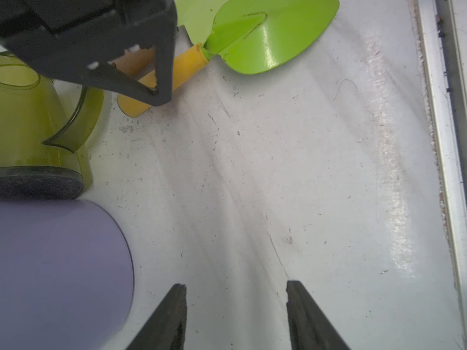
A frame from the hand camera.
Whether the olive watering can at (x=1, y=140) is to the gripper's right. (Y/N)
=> N
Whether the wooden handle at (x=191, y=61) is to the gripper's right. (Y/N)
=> N
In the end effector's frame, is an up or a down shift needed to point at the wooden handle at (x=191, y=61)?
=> up
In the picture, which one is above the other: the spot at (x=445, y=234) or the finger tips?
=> the spot at (x=445, y=234)
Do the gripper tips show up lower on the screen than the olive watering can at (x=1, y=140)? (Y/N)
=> Y
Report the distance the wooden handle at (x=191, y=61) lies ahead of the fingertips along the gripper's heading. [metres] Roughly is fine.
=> 0.13 metres
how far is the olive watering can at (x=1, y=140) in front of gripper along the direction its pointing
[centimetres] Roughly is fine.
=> 10 centimetres
